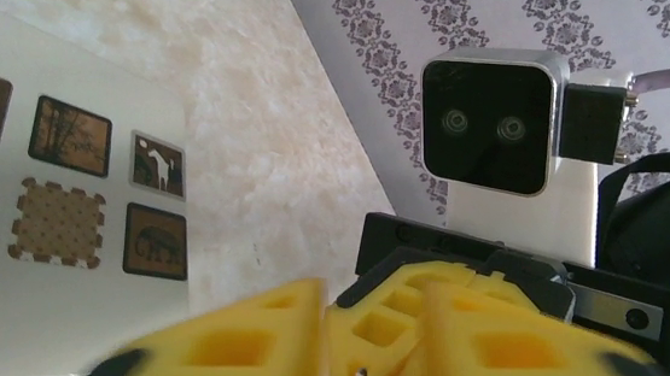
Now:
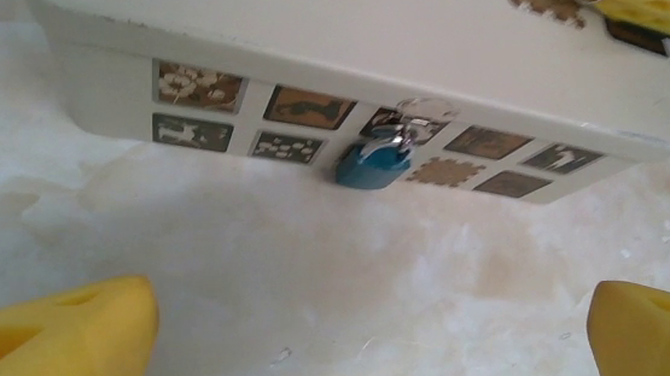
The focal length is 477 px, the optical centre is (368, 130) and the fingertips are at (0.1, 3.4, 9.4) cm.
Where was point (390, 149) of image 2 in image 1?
out of view
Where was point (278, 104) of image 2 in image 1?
out of view
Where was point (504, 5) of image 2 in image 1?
[2, 259]
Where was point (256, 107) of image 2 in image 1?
out of view
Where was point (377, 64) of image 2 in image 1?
out of view
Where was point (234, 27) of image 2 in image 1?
out of view
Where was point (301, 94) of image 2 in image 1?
out of view
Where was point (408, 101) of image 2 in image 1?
out of view
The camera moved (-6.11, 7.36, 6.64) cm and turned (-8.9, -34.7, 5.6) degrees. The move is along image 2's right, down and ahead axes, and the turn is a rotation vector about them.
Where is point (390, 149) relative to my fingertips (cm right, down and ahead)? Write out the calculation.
Same point in image 1: out of view, so can't triangulate
Depth ≈ 18.9 cm
Right of the camera = (x - centre x) * depth / focal length = (390 - 368) * 18.9 / 477 = 0.9 cm
Down from the camera = (y - centre y) * depth / focal length = (149 - 130) * 18.9 / 477 = 0.8 cm
From the fingertips = (right, down, depth) - fingertips = (0.9, 0.8, 18.9) - (0.1, 3.4, 9.4) = (0.8, -2.6, 9.5) cm
Between the fingers? no
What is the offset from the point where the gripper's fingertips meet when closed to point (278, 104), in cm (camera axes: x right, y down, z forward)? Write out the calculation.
Same point in image 1: out of view, so can't triangulate
Depth ≈ 16.3 cm
Right of the camera = (x - centre x) * depth / focal length = (278 - 368) * 16.3 / 477 = -3.1 cm
Down from the camera = (y - centre y) * depth / focal length = (104 - 130) * 16.3 / 477 = -0.9 cm
From the fingertips = (right, down, depth) - fingertips = (-3.1, -0.9, 16.3) - (0.1, 3.4, 9.4) = (-3.2, -4.3, 6.9) cm
Between the fingers? no
